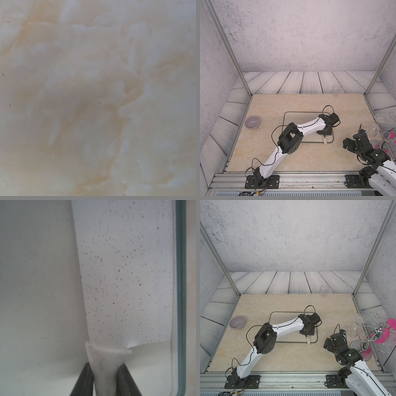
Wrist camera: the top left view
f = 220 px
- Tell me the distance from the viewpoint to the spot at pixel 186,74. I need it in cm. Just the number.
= 19.0
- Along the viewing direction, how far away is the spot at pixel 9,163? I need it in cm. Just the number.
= 17.0
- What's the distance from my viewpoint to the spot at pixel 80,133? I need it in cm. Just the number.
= 17.9
